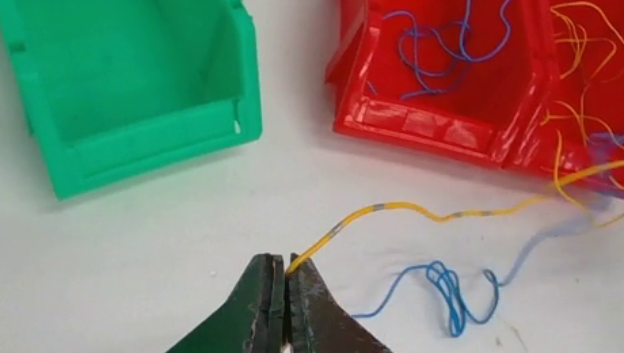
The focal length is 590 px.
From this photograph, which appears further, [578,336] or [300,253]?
[578,336]

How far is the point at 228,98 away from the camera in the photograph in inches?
13.41

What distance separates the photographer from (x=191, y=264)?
0.329 m

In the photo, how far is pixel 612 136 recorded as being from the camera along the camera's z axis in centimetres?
44.0

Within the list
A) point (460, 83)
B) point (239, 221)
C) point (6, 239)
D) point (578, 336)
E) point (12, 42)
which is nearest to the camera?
point (12, 42)

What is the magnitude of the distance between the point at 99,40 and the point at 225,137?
4.42 inches

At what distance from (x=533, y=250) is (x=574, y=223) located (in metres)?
0.047

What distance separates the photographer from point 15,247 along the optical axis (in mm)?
303

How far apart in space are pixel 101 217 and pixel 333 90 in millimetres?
181

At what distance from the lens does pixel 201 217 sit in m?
0.343

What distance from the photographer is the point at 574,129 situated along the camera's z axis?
0.466 m

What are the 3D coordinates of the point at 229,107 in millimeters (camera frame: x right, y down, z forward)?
(-46, -38, 327)

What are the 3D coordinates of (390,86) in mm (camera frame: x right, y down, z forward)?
(56, -65, 430)

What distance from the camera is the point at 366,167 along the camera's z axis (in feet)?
1.300

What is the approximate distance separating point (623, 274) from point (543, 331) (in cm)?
9.1

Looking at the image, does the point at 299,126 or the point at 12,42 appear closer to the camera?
the point at 12,42

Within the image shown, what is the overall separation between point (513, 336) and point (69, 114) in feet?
1.002

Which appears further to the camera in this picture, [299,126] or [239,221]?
[299,126]

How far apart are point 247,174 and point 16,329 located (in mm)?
155

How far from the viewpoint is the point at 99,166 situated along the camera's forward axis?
0.298m

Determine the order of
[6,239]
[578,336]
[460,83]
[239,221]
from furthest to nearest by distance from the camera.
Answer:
[460,83]
[578,336]
[239,221]
[6,239]

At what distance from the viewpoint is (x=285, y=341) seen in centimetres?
9.0

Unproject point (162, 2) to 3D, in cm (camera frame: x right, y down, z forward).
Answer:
(-9.8, -11.4, 38.6)
